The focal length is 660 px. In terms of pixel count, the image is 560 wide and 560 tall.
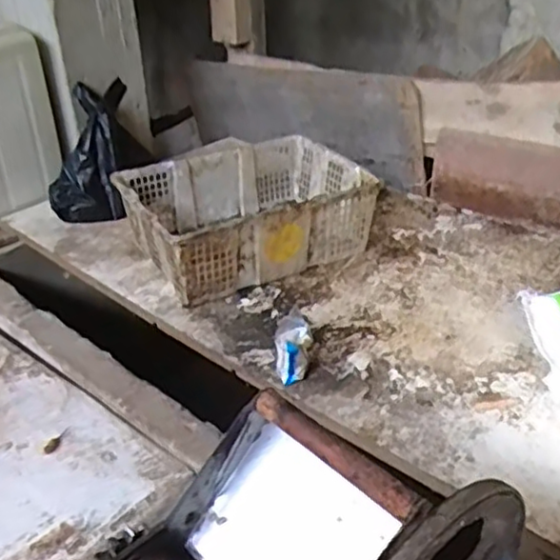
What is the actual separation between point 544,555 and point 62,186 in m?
1.248

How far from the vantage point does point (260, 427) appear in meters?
0.581

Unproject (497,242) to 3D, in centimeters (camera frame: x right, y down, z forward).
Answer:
(47.0, -8.1, 142.9)

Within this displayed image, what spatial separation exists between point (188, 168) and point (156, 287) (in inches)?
11.93

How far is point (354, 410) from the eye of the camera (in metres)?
1.000

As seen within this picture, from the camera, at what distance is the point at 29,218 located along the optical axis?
5.332 feet

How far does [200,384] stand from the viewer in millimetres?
1562

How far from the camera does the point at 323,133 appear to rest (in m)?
1.813

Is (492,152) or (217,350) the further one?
(492,152)

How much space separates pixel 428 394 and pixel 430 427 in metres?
0.072

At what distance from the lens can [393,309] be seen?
1.236 metres

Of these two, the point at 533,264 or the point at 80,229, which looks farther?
the point at 80,229

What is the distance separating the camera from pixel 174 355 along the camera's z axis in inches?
60.91

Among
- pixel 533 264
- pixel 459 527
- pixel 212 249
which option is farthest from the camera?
pixel 533 264

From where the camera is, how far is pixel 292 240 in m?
1.297

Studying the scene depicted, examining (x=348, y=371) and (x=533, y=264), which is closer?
(x=348, y=371)

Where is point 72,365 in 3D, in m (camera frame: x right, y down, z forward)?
(-0.369, 0.152, 1.170)

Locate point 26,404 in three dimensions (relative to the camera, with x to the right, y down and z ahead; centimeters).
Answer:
(-41.9, 20.5, 108.4)

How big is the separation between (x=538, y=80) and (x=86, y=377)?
110.6 centimetres

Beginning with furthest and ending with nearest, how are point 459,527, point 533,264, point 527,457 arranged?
1. point 533,264
2. point 527,457
3. point 459,527

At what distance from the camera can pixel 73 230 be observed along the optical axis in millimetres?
1525

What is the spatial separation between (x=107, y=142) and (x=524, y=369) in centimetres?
104.5

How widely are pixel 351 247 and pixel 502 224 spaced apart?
1.236ft
